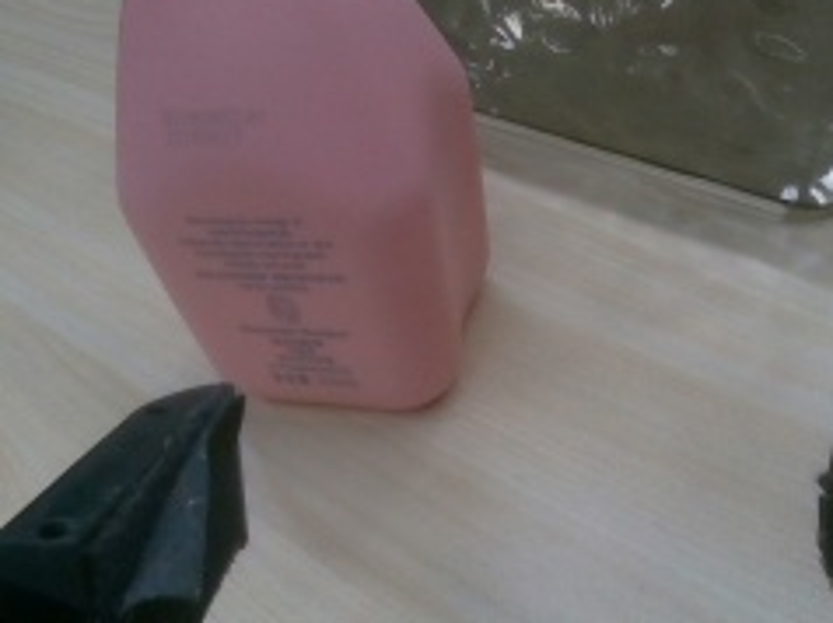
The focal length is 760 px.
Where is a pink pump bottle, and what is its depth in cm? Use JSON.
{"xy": [299, 169], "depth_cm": 14.2}
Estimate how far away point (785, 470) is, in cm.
17.2
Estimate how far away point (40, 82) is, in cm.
36.6
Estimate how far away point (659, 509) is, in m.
0.170
